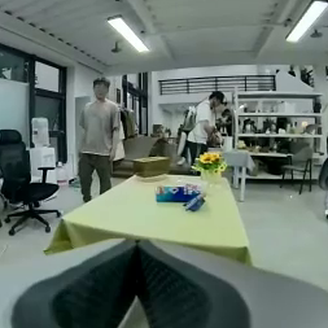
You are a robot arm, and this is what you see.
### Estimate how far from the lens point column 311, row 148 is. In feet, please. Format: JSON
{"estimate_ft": 10.8}

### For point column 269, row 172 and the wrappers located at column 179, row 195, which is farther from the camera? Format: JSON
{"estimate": "point column 269, row 172"}

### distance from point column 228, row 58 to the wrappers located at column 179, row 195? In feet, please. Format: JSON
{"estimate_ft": 14.2}

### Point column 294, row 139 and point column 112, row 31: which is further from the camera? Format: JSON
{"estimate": "point column 294, row 139"}

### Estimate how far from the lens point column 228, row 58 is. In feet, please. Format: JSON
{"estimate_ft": 13.3}

